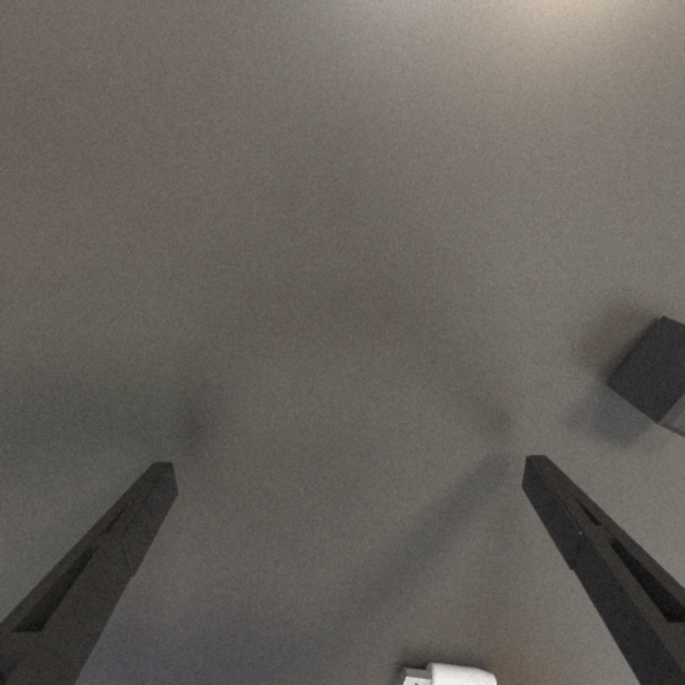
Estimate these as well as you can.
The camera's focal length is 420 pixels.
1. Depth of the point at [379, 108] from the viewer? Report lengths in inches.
Roughly 3.4in.
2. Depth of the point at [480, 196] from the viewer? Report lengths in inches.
Roughly 3.6in.
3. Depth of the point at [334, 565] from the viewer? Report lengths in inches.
Roughly 5.2in.
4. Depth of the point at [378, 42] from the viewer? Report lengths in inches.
Roughly 3.2in.
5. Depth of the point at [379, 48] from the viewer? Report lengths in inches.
Roughly 3.2in.
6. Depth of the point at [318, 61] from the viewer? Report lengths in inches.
Roughly 3.3in.
